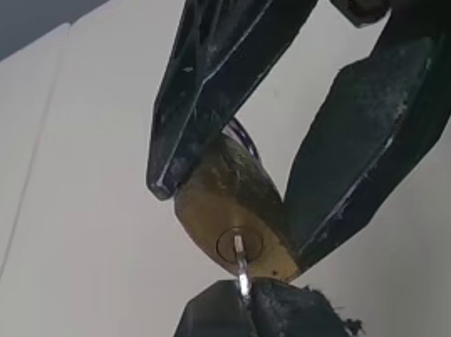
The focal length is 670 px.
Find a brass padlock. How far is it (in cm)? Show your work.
Pixel: (228, 200)
Edges: (191, 239), (276, 193)
Apparent span = √((276 - 191)² + (239 - 193)²) = 97 px
True span ≈ 1.7 cm
Depth = focal length × true span / apparent span = 670 × 1.7 / 97 = 11.7 cm
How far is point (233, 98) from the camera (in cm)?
10.7
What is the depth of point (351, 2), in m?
0.147
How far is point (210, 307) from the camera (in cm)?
8.7
